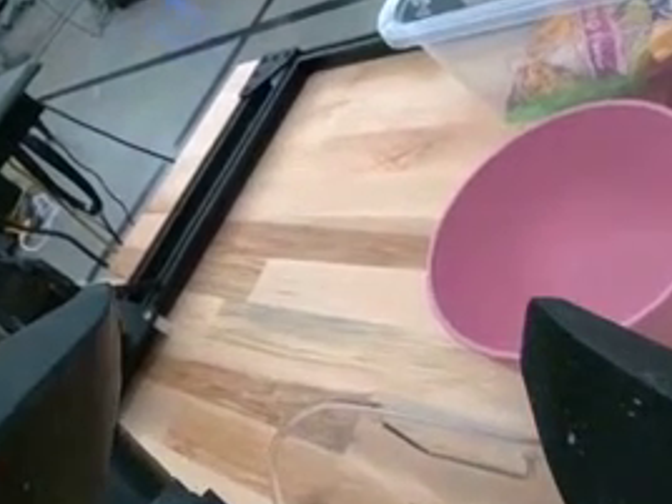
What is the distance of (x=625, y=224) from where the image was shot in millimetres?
452

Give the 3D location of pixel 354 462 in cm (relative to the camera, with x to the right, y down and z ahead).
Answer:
(1.0, 12.6, 50.8)

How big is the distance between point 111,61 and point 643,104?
472.8 cm

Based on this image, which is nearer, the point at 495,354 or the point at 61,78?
the point at 495,354

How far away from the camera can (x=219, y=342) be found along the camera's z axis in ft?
2.224

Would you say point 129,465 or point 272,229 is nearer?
point 129,465

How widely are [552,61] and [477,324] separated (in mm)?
143

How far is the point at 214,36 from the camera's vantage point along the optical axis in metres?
3.853

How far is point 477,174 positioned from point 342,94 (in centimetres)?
34.3

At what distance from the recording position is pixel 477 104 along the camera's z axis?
2.093 feet

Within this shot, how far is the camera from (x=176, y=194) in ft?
2.900

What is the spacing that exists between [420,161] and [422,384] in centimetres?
20.1

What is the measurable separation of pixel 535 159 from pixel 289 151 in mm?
359

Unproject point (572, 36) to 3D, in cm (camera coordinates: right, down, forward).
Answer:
(11.5, -10.6, 40.5)

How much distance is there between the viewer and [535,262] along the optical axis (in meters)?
0.472

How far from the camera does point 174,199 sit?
88.5 centimetres

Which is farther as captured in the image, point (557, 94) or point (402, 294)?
point (402, 294)

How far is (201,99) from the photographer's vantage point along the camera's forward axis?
11.456 ft

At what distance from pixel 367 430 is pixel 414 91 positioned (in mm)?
317

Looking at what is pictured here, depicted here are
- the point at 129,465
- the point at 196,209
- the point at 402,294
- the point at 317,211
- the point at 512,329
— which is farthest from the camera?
the point at 196,209

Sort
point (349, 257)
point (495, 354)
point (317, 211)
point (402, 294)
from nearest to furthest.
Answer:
1. point (495, 354)
2. point (402, 294)
3. point (349, 257)
4. point (317, 211)

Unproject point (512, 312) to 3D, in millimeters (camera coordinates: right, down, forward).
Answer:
(92, 31, 448)

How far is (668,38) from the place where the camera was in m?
0.390
